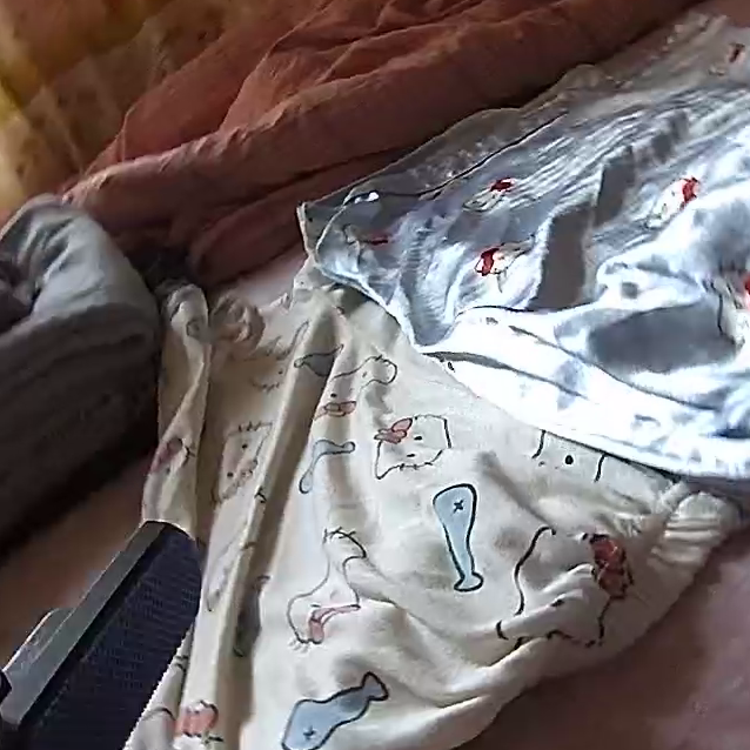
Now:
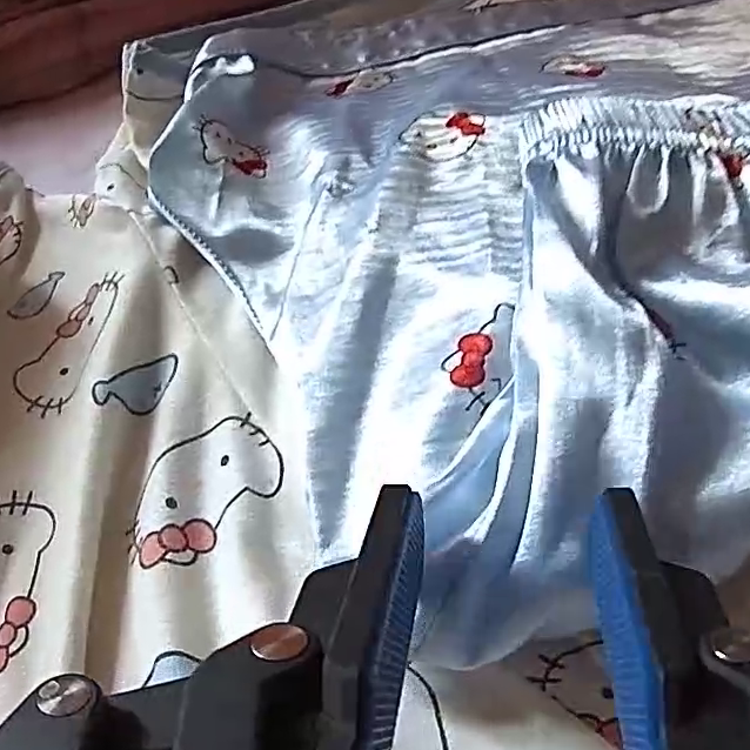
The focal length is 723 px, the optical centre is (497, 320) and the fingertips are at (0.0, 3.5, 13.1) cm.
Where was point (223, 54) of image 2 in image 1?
[359, 194]
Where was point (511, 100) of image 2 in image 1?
[531, 163]
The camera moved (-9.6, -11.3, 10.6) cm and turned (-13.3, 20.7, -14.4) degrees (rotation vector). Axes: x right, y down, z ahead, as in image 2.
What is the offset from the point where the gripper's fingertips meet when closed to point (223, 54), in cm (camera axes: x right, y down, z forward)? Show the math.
Same point in image 1: (359, 194)
Lens distortion: too large to triangulate
Depth ≈ 27.6 cm
Right of the camera ≈ -11.6 cm
Down from the camera ≈ -11.3 cm
From the fingertips = (right, down, depth) - fingertips = (-11.6, -11.3, 27.6) - (0.0, 3.5, 13.1) = (-11.6, -14.8, 14.5) cm
Between the fingers? no
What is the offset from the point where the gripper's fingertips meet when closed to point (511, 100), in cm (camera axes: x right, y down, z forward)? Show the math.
Same point in image 1: (531, 163)
Lens distortion: small
With the camera's turn undone = (531, 163) rotated by (13.3, -20.7, 14.4) degrees = (323, -56)
Parallax in x = 323 - 511 = -188 px
Pixels from centre = 323 - 497 = -174 px
Depth = (focal length × move right - pixels from centre × move ahead) / parallax = (723 × (-9.6) - (-174) × 10.6) / (-188) = (-6940.8 - (-1844.4)) / (-188) = -5096.4 / (-188) = 27.1 cm
Right of the camera ≈ 0.6 cm
Down from the camera ≈ -8.5 cm
From the fingertips = (right, down, depth) - fingertips = (0.6, -8.5, 27.1) - (0.0, 3.5, 13.1) = (0.6, -12.0, 14.0) cm
Between the fingers? no
